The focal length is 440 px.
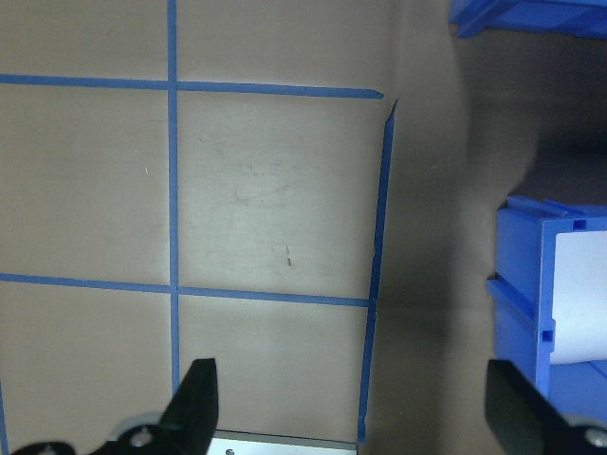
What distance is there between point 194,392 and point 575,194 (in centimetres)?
47.6

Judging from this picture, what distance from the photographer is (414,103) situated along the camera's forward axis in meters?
0.46

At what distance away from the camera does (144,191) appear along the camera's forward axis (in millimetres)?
498

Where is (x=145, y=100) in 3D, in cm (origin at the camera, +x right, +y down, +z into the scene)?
(-17.6, -13.8, 47.7)

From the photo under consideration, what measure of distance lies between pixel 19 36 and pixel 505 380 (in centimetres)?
56.3

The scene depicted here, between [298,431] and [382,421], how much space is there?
106 millimetres

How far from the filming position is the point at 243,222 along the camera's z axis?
1.634 ft

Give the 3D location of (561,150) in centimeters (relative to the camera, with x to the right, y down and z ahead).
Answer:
(26.6, -8.1, 45.8)

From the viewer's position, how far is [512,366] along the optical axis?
131 millimetres

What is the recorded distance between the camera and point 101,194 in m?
0.50

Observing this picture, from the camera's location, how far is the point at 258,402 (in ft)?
1.79

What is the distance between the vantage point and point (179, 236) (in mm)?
507

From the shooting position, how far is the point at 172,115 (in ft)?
1.57

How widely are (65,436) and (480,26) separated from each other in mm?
690

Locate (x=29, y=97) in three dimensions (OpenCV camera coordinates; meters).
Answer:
(-0.307, -0.145, 0.484)

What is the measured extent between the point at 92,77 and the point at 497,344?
1.763 feet

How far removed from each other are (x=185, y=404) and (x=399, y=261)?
403mm

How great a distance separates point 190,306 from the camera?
0.52 meters
